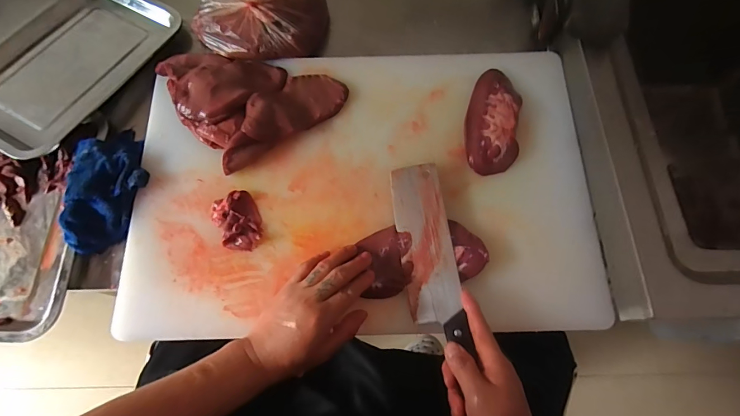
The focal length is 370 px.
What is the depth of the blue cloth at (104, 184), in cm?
48.3
